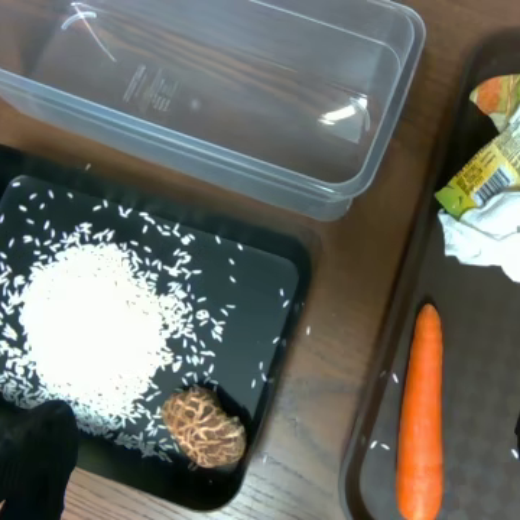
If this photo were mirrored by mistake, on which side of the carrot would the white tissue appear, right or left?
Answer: left
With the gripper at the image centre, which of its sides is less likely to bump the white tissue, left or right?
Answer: left
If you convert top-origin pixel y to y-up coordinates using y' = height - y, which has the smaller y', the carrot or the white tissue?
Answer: the carrot
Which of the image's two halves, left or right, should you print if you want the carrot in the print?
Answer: right
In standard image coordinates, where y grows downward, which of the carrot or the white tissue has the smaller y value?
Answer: the white tissue
